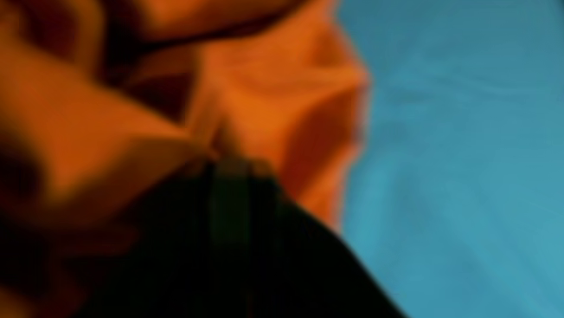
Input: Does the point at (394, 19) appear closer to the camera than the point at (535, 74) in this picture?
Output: yes
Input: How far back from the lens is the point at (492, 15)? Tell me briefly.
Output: The camera sees the point at (492, 15) at a depth of 28.9 centimetres.
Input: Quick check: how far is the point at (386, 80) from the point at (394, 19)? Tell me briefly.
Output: The real-world distance between the point at (386, 80) and the point at (394, 19) is approximately 3.0 centimetres.
